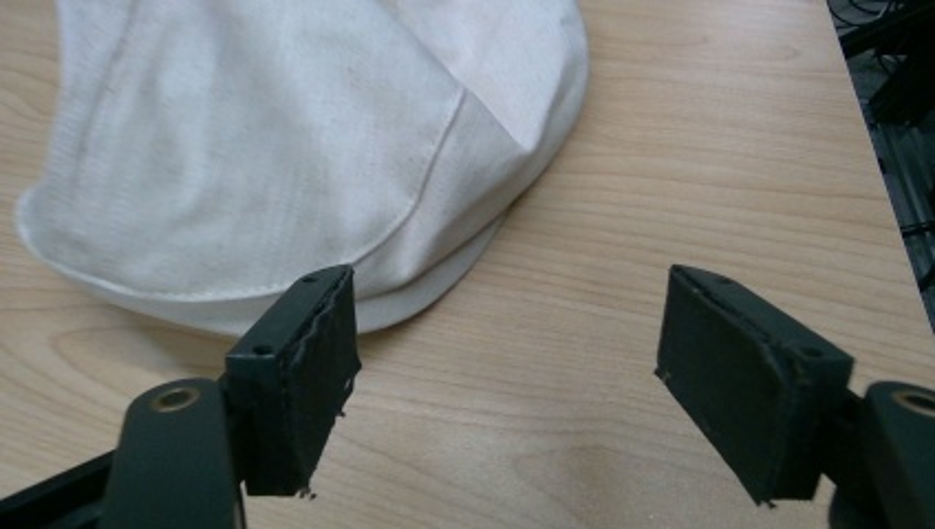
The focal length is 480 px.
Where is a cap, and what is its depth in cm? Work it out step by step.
Pixel: (298, 142)
Edges: (47, 167), (545, 167)
Size in pixels = 545 - 47 = 498 px
True size ~ 14.4 cm
Depth = focal length * true size / size in pixels = 480 * 14.4 / 498 = 13.9 cm
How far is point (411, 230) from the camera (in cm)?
14.2
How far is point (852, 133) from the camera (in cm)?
20.4
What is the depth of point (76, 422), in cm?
13.7
